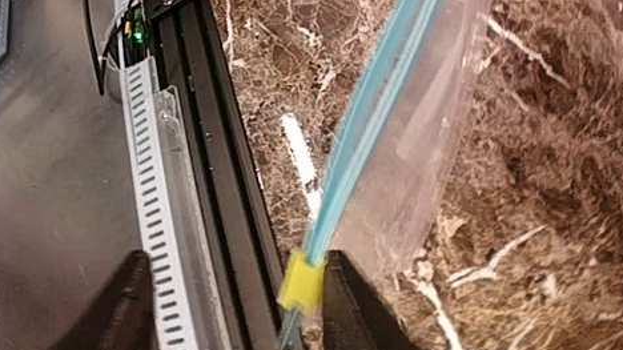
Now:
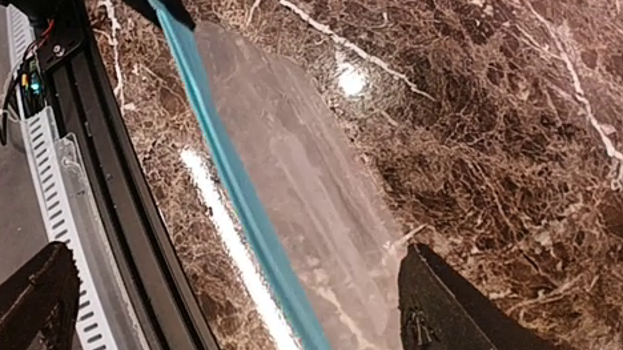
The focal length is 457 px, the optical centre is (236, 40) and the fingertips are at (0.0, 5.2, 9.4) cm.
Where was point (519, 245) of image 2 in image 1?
out of view
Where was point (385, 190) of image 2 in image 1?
[507, 182]
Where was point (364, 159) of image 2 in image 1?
[488, 144]
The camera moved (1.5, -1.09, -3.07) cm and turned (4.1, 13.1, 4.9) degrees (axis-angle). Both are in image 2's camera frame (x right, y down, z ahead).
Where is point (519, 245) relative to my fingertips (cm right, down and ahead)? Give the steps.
In image 1: out of view, so can't triangulate
Depth: about 25.2 cm
Right of the camera: about 19.6 cm
Down from the camera: about 14.1 cm
Offset = (right, down, depth) - fingertips = (19.6, 14.1, 25.2) - (0.0, 5.2, 9.4) = (19.6, 8.9, 15.8) cm
Would closing now pinch that exact spot? no
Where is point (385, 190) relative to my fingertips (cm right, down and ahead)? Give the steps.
In image 1: (507, 182)
Lens distortion: too large to triangulate
Depth: about 31.2 cm
Right of the camera: about 11.0 cm
Down from the camera: about 11.0 cm
Offset = (right, down, depth) - fingertips = (11.0, 11.0, 31.2) - (0.0, 5.2, 9.4) = (11.0, 5.8, 21.8) cm
Would closing now pinch that exact spot? no
